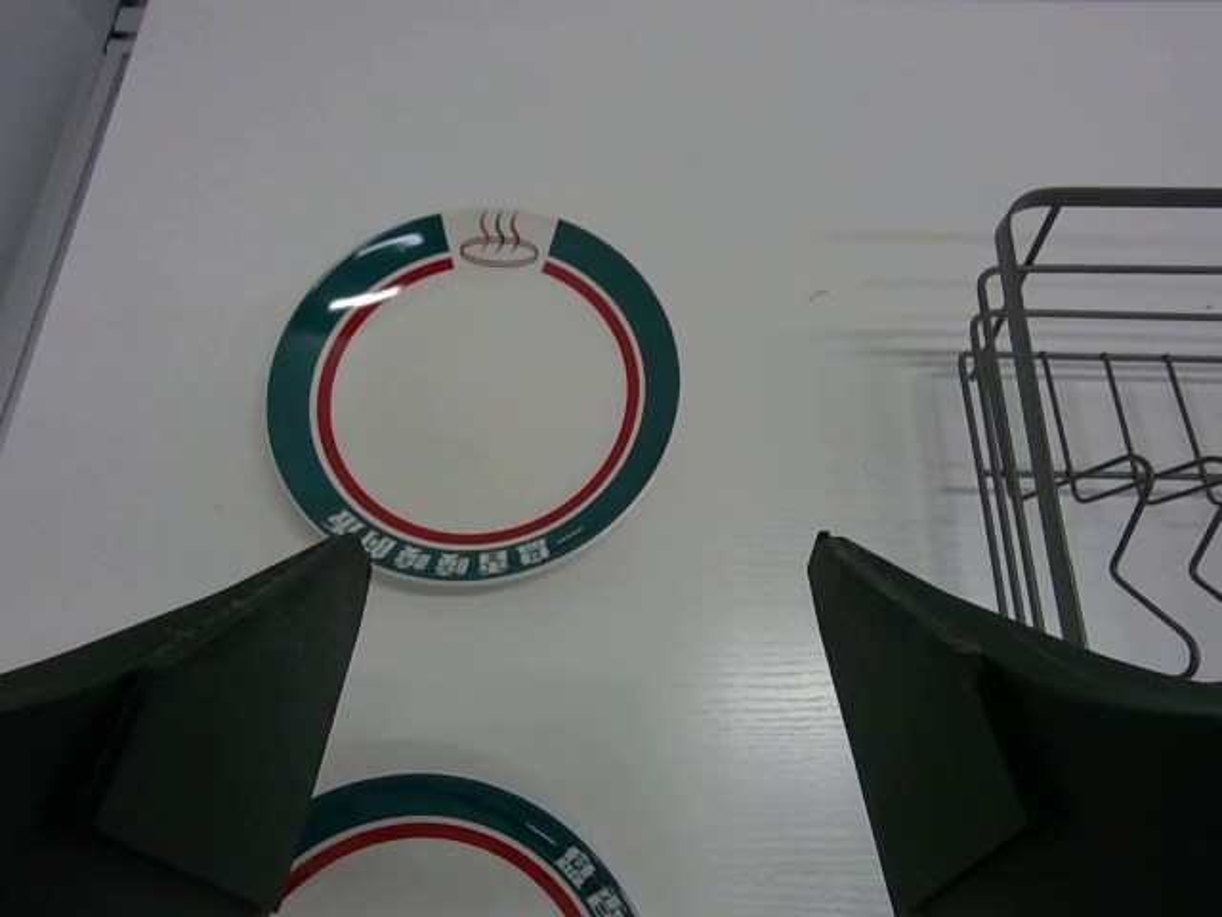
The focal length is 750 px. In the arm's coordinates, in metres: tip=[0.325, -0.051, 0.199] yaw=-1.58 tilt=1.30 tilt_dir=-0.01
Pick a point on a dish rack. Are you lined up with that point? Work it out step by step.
Dish rack: pixel (1121, 329)
Going straight down, the gripper lands at: (597, 686)
Error right in the image ≈ 0.275 m
Error up in the image ≈ 0.177 m
Image right, in the arm's axes = (cos(yaw), sin(yaw)) = (cos(-1.58), sin(-1.58)) = (-0.009, -1.000)
Image up, in the arm's axes = (-sin(yaw), cos(yaw)) = (1.000, -0.009)
Move = error right × image right + error up × image up = 0.275 × (-0.009, -1.000) + 0.177 × (1.000, -0.009) = (0.175, -0.277) m
Target = tip + move = (0.325, -0.051) + (0.175, -0.277) = (0.500, -0.328) m
Distance to move = √(0.175² + (-0.277)²) = 0.328 m
Lined up (within 0.02 m)? 0.328 ≥ 0.02, so no
